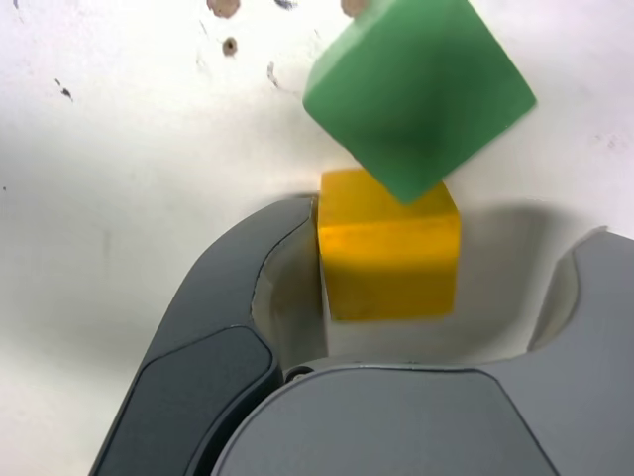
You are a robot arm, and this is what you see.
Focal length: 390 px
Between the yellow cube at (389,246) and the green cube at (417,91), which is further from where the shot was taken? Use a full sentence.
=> Comparing how far the green cube at (417,91) and the yellow cube at (389,246) are from the camera, the farther is the yellow cube.
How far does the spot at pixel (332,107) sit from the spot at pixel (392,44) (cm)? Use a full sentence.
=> The Euclidean distance from the spot at pixel (392,44) to the spot at pixel (332,107) measures 1.9 cm.
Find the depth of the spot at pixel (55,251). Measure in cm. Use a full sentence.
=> The depth at the spot at pixel (55,251) is 17.1 cm.
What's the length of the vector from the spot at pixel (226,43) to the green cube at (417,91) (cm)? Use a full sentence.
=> A straight line from the spot at pixel (226,43) to the green cube at (417,91) would be 6.7 cm long.
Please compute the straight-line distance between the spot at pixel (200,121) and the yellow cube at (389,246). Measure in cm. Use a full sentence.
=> The segment joining the spot at pixel (200,121) and the yellow cube at (389,246) has a length of 7.9 cm.
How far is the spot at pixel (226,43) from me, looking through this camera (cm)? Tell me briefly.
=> The depth of the spot at pixel (226,43) is 12.1 cm.
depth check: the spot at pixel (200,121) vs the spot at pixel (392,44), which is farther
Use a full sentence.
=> As for the spot at pixel (200,121) and the spot at pixel (392,44), the farther away is the spot at pixel (200,121).
